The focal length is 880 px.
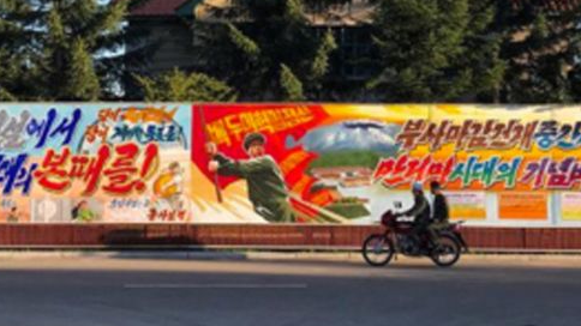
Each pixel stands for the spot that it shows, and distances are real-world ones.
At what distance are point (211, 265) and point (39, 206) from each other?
5.17m

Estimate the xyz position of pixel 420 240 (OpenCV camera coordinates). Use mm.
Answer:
(2556, 1513, 17525)

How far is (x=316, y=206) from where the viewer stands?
2059 cm

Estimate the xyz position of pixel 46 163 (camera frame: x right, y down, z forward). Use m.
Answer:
(-5.77, 0.01, 20.58)

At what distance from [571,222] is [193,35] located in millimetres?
14741

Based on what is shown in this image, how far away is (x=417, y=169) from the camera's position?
68.4 feet

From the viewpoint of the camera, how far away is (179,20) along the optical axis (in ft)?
108

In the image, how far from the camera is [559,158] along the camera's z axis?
20792 millimetres

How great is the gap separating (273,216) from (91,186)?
4.32 meters

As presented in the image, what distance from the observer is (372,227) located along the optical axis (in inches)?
808

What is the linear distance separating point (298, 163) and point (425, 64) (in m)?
7.65

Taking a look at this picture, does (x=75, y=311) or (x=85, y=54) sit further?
(x=85, y=54)

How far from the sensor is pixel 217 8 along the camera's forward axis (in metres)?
29.0

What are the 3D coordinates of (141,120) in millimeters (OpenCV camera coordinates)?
(-3574, -1021, 20840)

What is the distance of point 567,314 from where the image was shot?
11897 mm

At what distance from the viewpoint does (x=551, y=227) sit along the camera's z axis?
20.4m

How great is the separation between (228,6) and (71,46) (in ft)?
17.3

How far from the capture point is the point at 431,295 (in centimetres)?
1337

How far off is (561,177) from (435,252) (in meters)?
4.89

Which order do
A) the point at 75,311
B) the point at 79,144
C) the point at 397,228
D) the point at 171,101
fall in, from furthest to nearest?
1. the point at 171,101
2. the point at 79,144
3. the point at 397,228
4. the point at 75,311

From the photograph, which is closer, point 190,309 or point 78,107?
point 190,309

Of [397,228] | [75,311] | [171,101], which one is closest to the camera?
[75,311]
